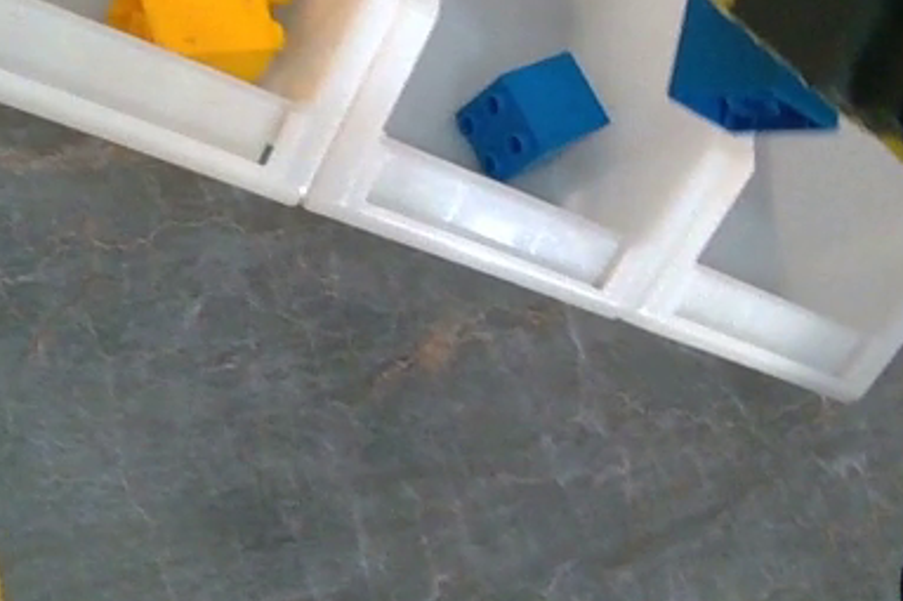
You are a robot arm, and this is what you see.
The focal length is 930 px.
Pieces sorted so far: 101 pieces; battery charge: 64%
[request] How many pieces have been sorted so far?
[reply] 101 pieces
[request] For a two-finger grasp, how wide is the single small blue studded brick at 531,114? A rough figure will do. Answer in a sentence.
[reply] I'd put it at 3 centimetres.
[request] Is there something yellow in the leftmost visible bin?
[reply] Yes, there is something yellow in it.
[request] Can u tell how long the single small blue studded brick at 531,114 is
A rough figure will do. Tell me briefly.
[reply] Best guess, 5 centimetres.
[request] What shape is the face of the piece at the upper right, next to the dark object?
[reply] It looks roughly triangular.
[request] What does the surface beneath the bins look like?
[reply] Grey, veined and stone-like
